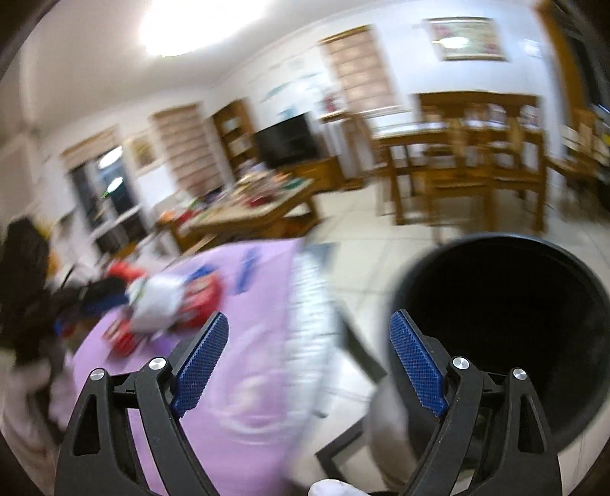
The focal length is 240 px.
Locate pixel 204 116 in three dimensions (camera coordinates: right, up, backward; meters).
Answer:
(-1.956, 2.645, -3.605)

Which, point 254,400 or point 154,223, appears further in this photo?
point 154,223

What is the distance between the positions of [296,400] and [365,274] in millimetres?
1357

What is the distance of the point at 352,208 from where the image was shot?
97.50 inches

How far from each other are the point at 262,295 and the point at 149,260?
92.76 inches

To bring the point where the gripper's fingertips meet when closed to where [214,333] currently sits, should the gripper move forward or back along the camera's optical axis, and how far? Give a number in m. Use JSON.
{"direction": "back", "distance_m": 0.035}

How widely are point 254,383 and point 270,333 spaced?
0.183ft

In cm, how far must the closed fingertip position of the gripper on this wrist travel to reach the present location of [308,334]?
8.3

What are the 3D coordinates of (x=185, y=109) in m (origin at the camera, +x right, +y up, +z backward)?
(-2.200, 2.645, -3.262)

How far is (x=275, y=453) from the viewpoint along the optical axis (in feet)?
0.377

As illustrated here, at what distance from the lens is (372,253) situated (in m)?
1.631

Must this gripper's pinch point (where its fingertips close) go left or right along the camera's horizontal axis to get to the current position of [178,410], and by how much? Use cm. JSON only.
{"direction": "left", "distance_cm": 4.1}

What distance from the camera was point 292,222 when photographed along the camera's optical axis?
226.5cm

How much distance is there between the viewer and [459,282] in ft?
0.780

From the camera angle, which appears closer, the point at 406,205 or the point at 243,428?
the point at 243,428

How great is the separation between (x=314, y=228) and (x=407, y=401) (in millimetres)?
2222

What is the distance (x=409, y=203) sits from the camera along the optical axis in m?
2.139

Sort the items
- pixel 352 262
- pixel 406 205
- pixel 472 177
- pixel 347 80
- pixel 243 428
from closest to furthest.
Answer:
pixel 243 428 < pixel 472 177 < pixel 352 262 < pixel 406 205 < pixel 347 80

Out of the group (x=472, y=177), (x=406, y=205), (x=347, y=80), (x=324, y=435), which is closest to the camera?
(x=324, y=435)

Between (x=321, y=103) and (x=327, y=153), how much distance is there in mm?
828

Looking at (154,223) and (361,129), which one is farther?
(154,223)

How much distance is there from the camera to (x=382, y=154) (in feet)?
5.313

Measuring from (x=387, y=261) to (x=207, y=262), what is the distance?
126.6cm

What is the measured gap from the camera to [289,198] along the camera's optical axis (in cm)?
196.9

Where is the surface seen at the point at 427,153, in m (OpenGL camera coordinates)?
(1.325, 1.120, -2.167)

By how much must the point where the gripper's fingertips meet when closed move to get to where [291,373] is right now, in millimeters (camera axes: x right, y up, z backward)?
(-14, -58, -43)

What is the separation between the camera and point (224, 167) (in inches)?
163.44
